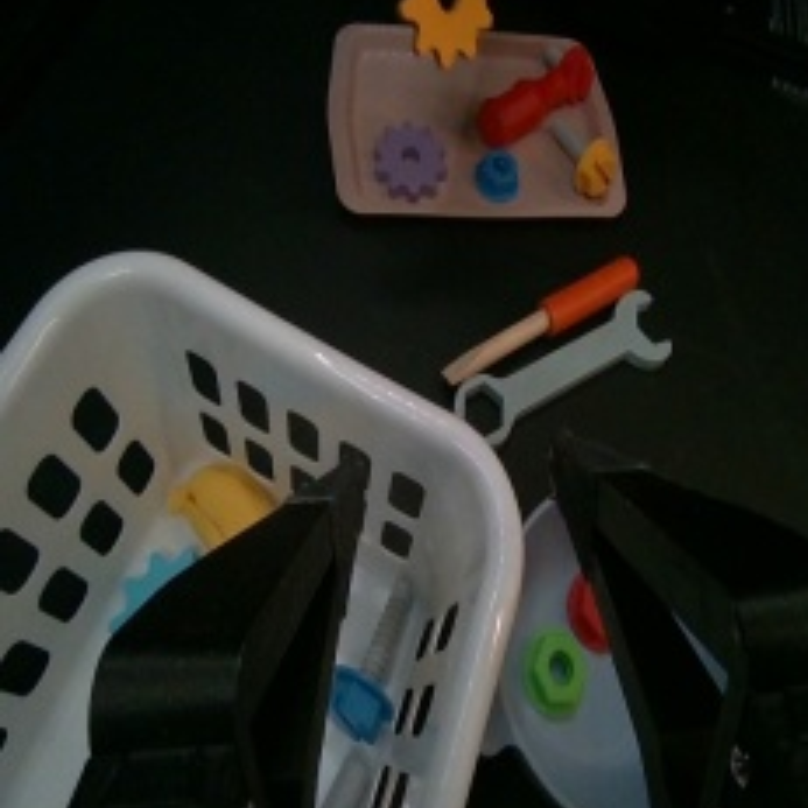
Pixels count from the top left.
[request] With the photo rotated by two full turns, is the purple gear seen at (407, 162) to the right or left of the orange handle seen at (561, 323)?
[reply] left
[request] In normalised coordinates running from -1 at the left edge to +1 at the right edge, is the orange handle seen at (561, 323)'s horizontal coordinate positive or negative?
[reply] positive
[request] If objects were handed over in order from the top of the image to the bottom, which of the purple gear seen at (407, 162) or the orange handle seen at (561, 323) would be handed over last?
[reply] the orange handle
